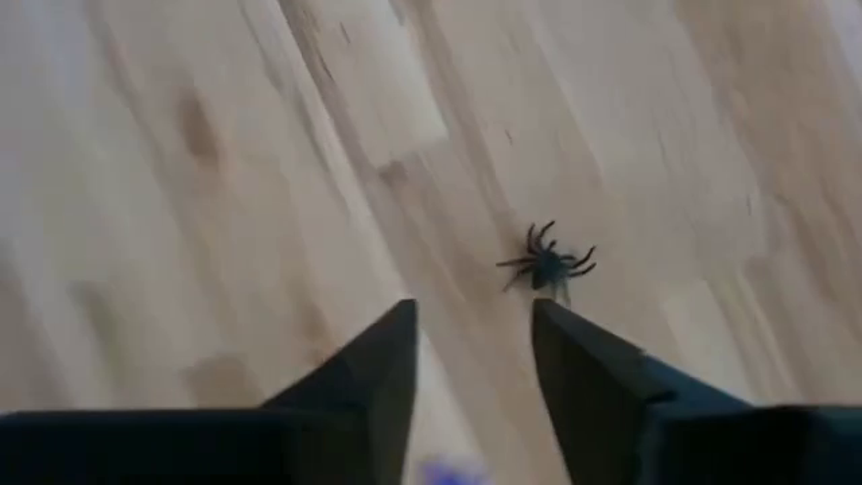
Q: What advance is still needed to bring the fingertips level with the dark spider?
A: Close to 2 inches.
Q: Is it a move to the right to line the TCP up with the dark spider?
A: yes
